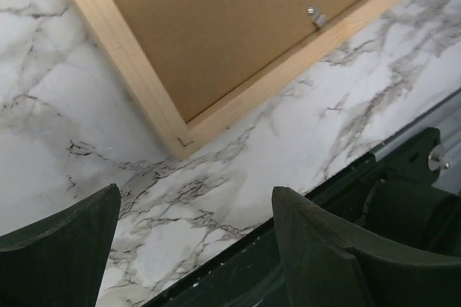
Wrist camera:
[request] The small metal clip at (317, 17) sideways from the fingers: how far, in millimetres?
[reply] right: 79 millimetres
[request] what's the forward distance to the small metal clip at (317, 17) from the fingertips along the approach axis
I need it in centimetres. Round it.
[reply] 12 centimetres
